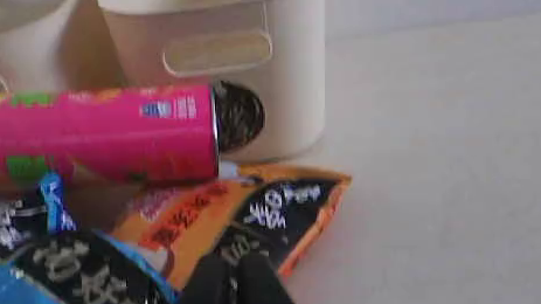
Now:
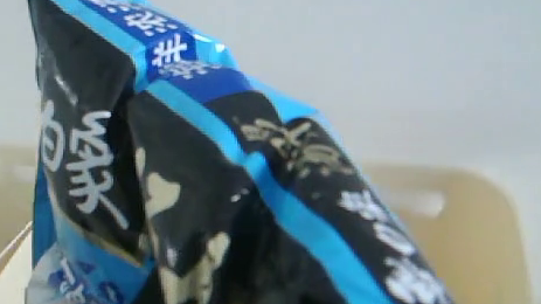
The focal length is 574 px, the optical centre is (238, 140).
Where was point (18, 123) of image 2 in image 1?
out of view
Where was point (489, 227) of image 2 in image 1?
out of view
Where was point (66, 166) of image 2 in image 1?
moved
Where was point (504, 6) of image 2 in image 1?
out of view
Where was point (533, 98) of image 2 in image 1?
out of view
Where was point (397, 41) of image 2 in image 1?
out of view
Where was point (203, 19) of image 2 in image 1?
out of view
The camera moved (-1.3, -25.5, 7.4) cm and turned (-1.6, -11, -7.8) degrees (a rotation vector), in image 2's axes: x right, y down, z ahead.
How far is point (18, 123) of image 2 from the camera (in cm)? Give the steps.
Match in image 1: out of view, so can't triangulate
Estimated depth ≈ 61.9 cm
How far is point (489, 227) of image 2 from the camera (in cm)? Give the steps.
Match in image 1: out of view, so can't triangulate
Estimated depth ≈ 46.8 cm
